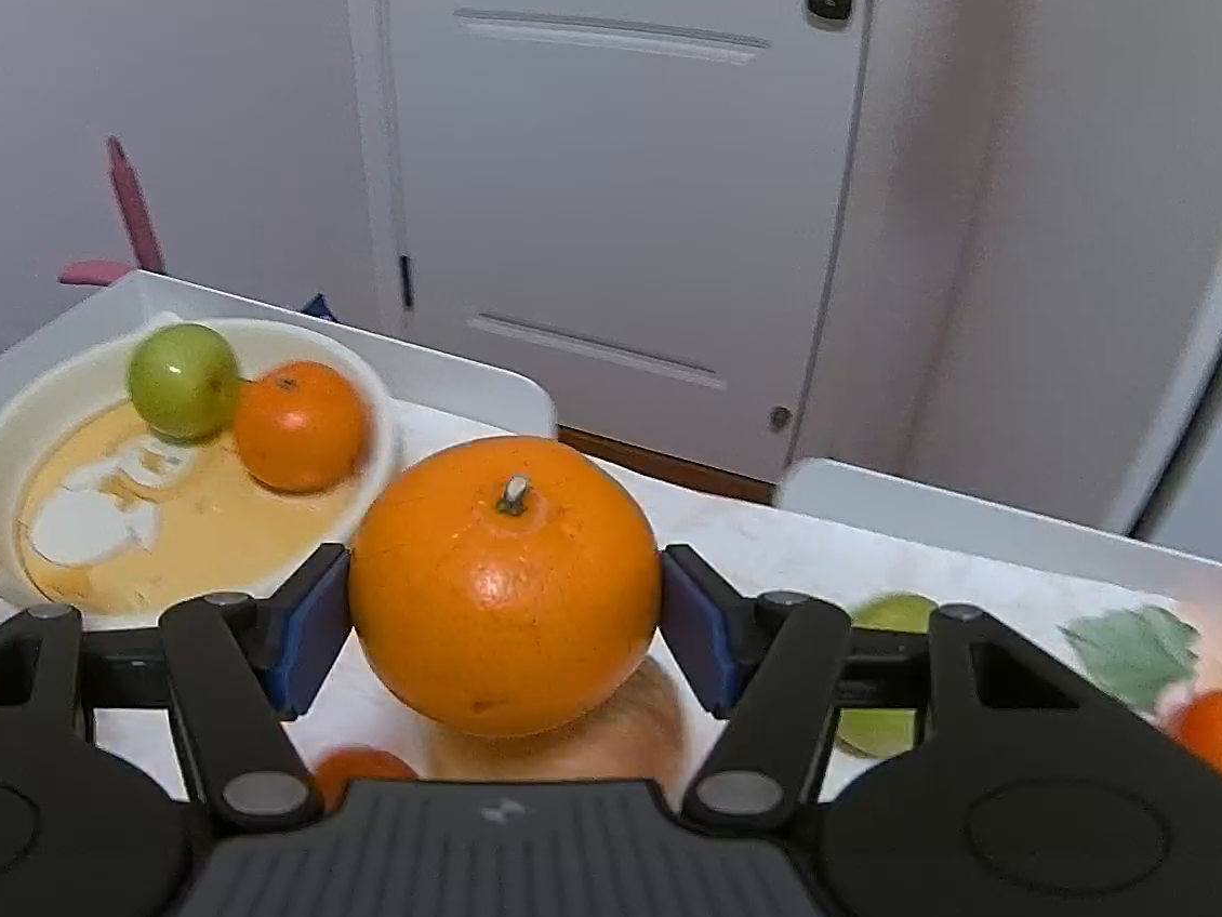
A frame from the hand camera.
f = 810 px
Once the image is turned upside down by a half-turn rotation, is the big orange at (506, 583) on the right or left of the green fruit at (884, 727)?
Right

Seen by the camera, which item is not farther left, the green fruit at (884, 727) or the big orange at (506, 583)?
The green fruit

